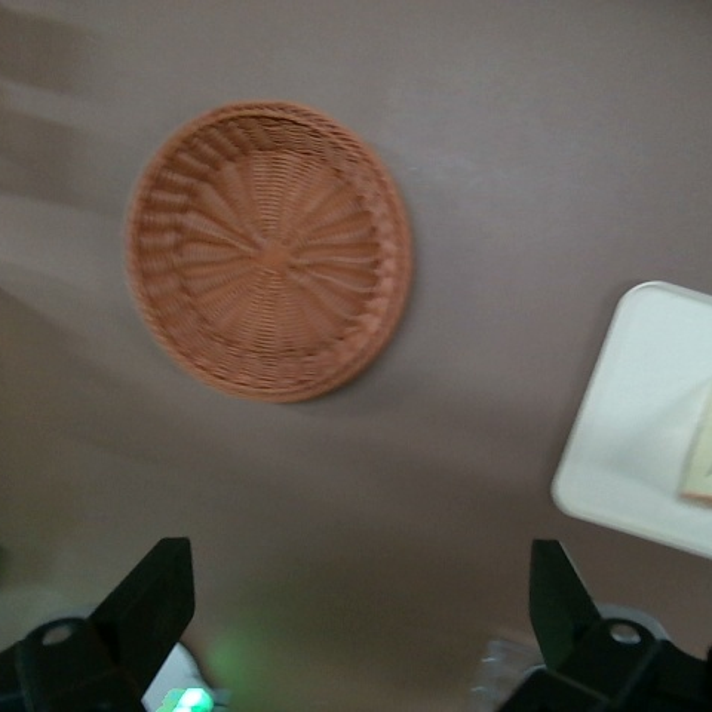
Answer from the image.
The width of the basket is 28.9 centimetres.
Seen from the camera, the basket lies at a depth of 60.4 centimetres.
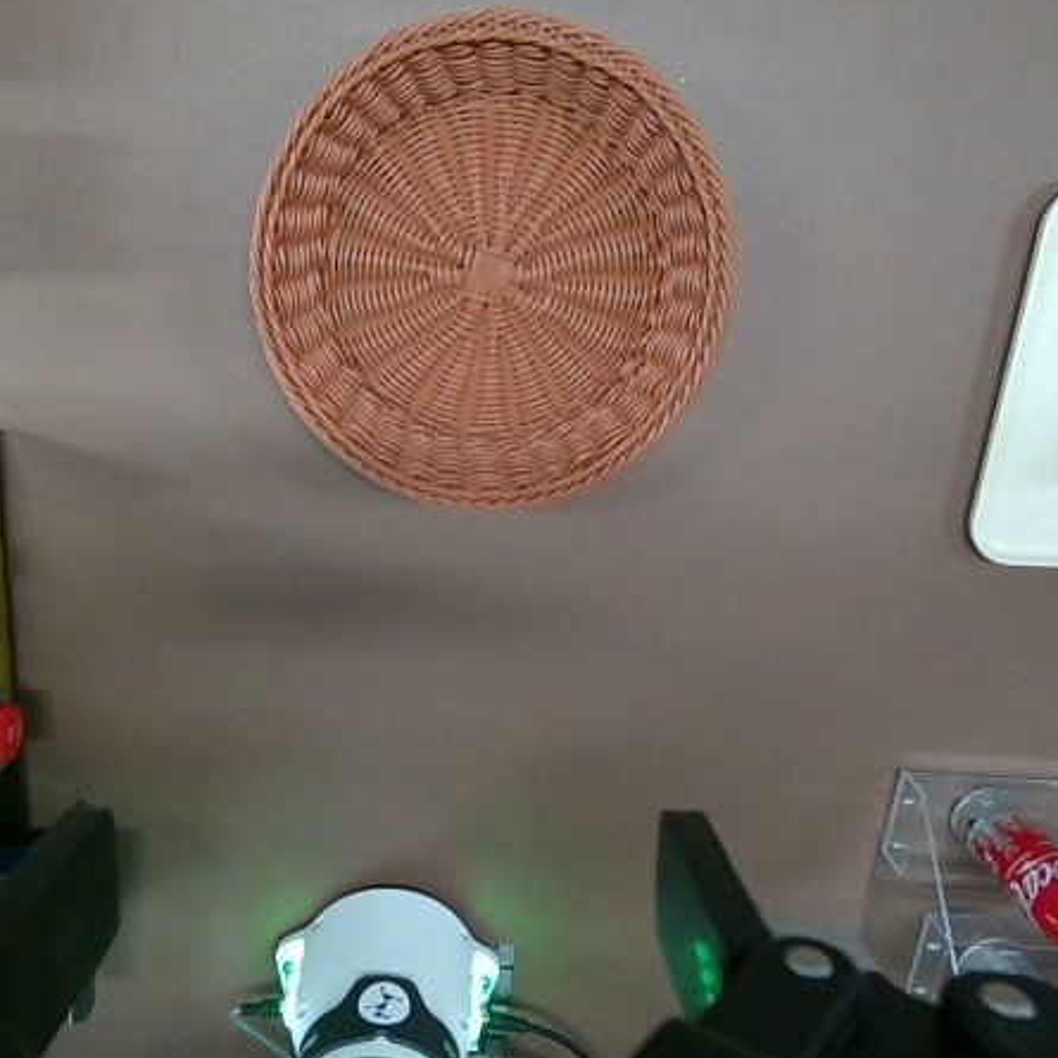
Seen from the camera, the basket lies at a depth of 59.2 centimetres.
